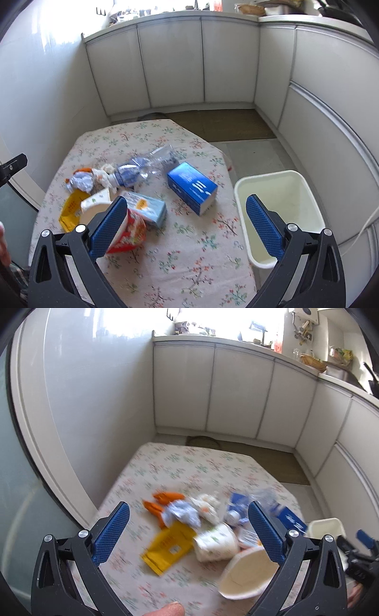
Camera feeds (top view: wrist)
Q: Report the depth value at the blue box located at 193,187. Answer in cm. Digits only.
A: 29
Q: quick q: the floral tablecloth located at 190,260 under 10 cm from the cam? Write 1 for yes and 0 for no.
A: 0
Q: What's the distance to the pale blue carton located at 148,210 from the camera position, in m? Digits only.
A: 0.27
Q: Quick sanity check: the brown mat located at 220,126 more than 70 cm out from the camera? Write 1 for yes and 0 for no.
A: 1
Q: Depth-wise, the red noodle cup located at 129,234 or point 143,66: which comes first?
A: red noodle cup located at 129,234
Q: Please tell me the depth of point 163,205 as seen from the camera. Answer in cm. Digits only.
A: 27
